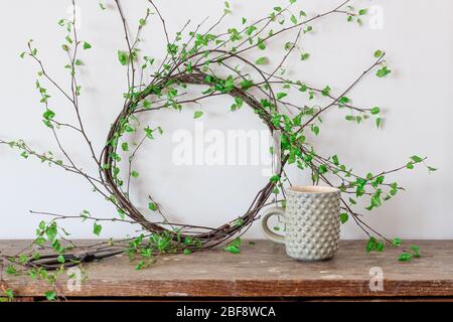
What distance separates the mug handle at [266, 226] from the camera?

about 121.9 cm

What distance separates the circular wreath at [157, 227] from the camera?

about 126.6 cm

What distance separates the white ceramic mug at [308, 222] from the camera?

about 115.6 cm

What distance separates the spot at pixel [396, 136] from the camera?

about 130.6 cm

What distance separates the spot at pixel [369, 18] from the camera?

about 129.3 cm

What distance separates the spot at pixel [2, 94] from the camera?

about 131.9 cm

